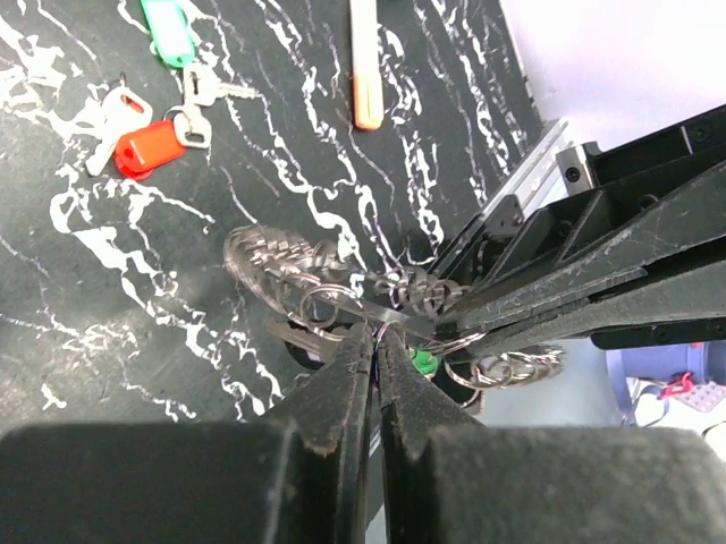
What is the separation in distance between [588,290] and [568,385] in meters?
0.65

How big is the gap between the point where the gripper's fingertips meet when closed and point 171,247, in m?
0.20

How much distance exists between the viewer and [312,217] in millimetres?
380

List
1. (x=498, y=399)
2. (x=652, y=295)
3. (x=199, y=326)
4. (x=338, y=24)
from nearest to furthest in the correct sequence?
(x=652, y=295)
(x=199, y=326)
(x=338, y=24)
(x=498, y=399)

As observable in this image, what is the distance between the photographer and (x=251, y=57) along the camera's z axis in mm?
344

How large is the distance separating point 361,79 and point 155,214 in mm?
202

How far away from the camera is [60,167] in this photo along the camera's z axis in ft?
0.86

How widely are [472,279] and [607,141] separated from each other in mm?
334

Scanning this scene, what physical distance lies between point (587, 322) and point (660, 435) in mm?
104

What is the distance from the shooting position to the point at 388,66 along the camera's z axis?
0.44 metres

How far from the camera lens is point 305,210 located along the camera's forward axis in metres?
0.38

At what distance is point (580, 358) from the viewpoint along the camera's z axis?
0.73 m

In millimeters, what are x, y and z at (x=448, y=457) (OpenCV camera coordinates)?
(6, 12, 33)

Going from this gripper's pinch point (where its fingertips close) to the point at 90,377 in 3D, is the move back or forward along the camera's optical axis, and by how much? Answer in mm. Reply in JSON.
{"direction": "forward", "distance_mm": 123}

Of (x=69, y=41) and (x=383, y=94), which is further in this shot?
(x=383, y=94)

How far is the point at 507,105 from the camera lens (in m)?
0.59

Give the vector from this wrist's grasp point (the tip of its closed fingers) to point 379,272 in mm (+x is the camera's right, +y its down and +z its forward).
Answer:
(12, -19, 280)

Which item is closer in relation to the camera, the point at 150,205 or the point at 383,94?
the point at 150,205

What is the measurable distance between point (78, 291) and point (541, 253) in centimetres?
23.8

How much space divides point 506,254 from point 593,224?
29mm

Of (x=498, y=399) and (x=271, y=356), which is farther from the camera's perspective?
(x=498, y=399)

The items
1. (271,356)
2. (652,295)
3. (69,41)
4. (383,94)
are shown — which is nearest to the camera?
(652,295)

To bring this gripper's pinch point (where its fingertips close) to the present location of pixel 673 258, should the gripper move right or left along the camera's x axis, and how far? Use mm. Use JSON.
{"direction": "right", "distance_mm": 80}

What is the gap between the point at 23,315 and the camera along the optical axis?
9.89 inches

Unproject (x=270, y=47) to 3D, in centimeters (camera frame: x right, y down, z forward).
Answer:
(-6.6, -16.2, 35.5)

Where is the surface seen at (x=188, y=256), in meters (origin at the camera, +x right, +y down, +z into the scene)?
(-0.109, -0.010, 0.312)

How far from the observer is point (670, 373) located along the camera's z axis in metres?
0.74
